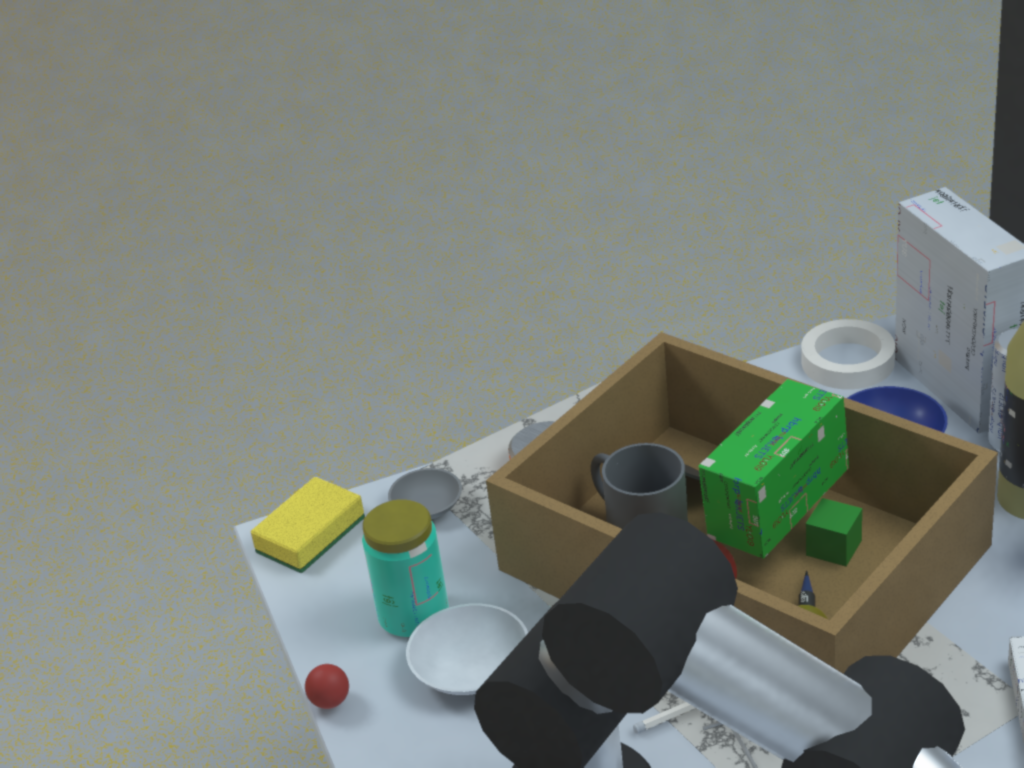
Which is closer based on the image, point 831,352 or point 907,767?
point 907,767

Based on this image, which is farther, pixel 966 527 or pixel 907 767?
pixel 966 527

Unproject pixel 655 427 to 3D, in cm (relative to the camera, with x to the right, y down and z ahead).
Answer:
(15.9, 4.8, 200.9)

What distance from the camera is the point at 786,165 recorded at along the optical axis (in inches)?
147.03

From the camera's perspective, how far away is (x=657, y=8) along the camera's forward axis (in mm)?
4406

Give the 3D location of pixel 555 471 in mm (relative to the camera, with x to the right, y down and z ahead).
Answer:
(45, 90, 1875)

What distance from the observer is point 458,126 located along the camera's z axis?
13.198ft

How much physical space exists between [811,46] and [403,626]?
8.828 feet

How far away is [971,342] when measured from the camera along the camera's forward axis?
192.4 centimetres

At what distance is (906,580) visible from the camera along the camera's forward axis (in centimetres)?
167.3

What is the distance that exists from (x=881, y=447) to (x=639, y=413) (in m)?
0.274

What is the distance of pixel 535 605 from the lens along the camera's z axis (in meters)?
1.827

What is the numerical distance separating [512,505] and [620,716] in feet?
1.165

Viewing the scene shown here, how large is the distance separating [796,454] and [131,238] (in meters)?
2.320

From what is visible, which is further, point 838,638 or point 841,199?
point 841,199

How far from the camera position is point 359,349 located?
3357 millimetres

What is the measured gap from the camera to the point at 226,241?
3724 millimetres
